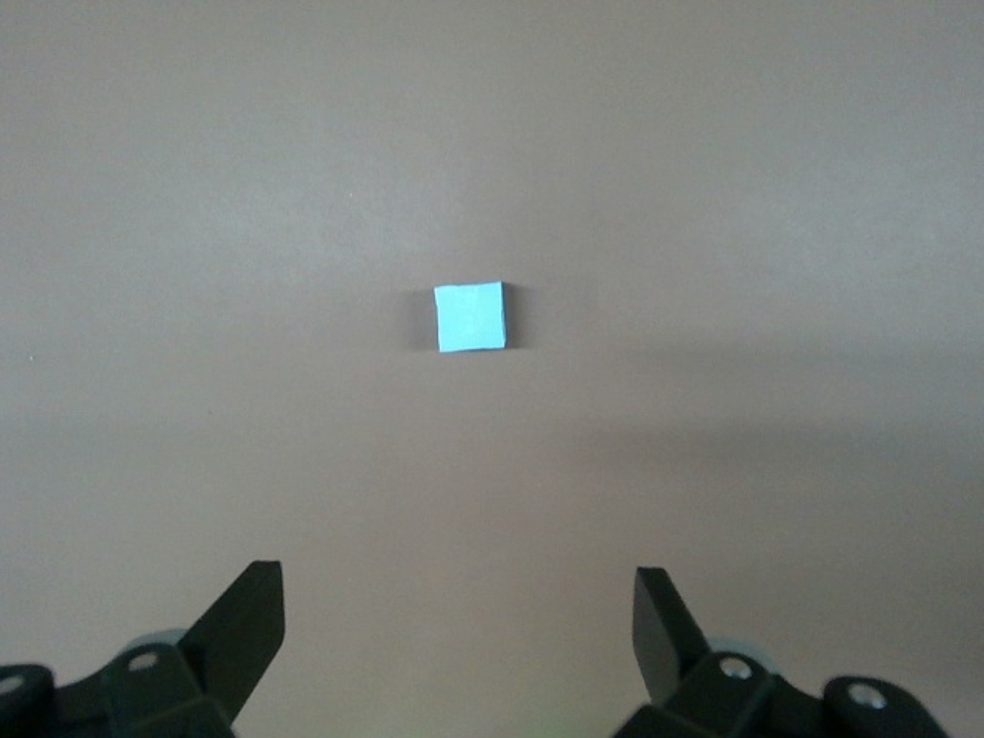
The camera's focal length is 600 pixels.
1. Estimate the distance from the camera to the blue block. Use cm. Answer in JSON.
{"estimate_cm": 54.3}
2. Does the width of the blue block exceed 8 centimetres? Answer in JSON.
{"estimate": false}
